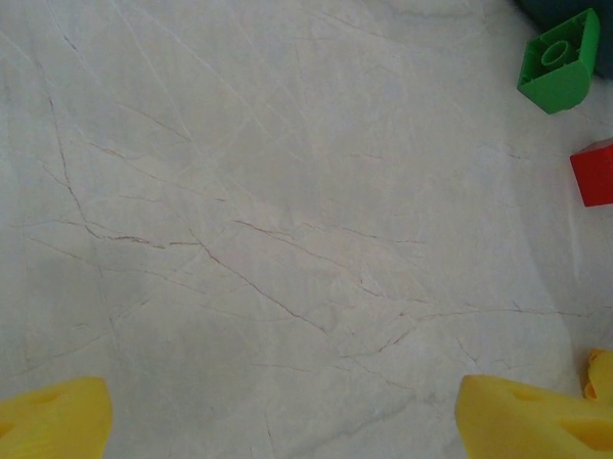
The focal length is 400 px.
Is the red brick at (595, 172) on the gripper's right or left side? right
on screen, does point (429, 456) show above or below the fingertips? below
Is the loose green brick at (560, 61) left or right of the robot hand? right
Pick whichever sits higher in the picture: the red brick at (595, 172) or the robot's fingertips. the red brick at (595, 172)
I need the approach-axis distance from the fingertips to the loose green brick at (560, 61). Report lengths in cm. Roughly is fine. 15
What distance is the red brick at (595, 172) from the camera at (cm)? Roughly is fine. 22
